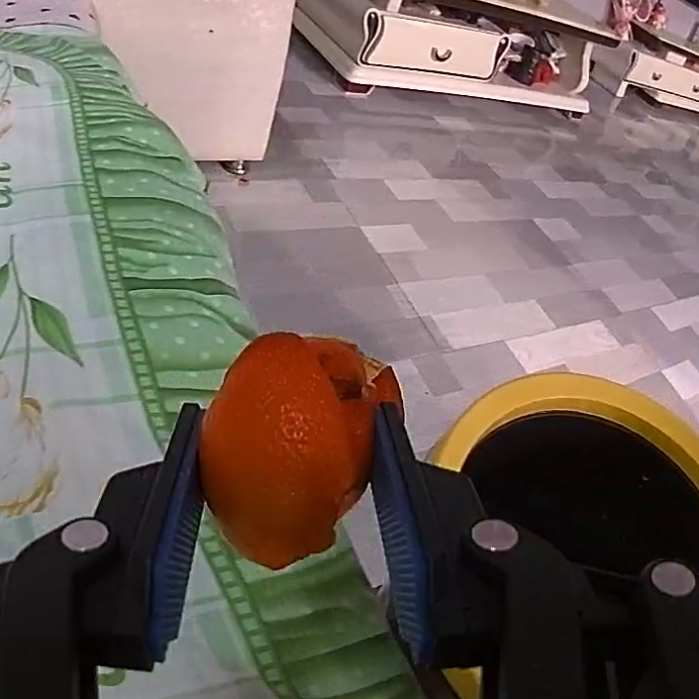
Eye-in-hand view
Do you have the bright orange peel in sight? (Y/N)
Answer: Y
